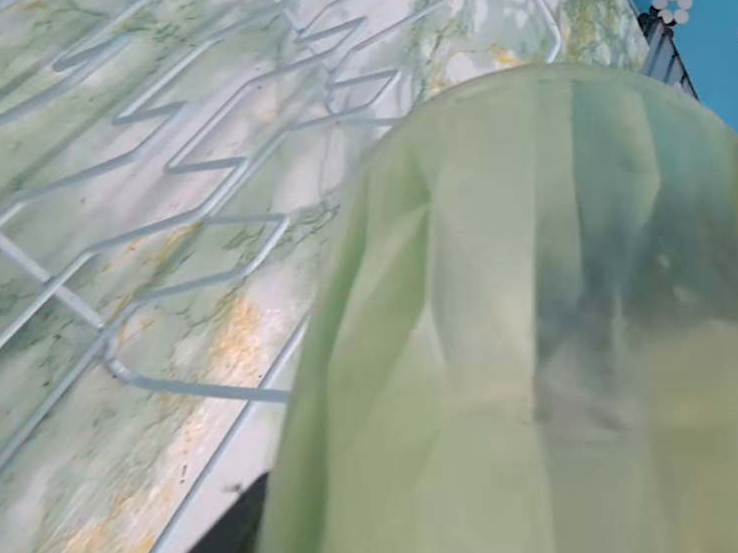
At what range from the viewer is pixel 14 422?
291mm

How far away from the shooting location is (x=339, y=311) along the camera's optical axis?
82 millimetres

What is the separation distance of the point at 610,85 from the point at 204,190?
268mm

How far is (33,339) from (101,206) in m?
0.049

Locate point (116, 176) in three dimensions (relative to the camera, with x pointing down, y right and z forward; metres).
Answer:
(-0.042, -0.097, 0.311)

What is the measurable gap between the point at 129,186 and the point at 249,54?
0.273ft

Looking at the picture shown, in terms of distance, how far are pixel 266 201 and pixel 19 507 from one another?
0.137m

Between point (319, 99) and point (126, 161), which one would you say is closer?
point (126, 161)

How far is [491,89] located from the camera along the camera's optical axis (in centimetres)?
9.4

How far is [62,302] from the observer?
29.9 cm

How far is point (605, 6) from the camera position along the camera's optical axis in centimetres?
59.4

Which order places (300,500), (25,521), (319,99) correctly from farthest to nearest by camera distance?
(319,99)
(25,521)
(300,500)

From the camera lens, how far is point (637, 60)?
0.636 metres

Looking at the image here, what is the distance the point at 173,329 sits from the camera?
325 mm

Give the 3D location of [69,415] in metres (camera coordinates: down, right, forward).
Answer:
(0.042, -0.101, 0.302)

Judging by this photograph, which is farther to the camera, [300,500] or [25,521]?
[25,521]

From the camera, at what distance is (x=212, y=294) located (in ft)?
1.103
